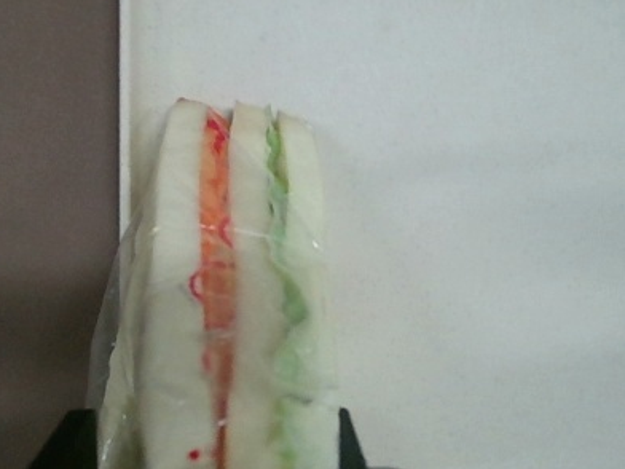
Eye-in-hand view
dist the sandwich at column 231, row 324 to the spot at pixel column 504, row 377 - 13.2cm
distance between the spot at pixel column 603, row 131 and the spot at pixel column 399, row 182 - 8.5cm
the spot at pixel column 201, row 69 or the sandwich at column 231, row 324 in front - the sandwich at column 231, row 324
the spot at pixel column 504, row 377 camera depth - 23.6cm
depth of the spot at pixel column 11, row 311 - 21.1cm
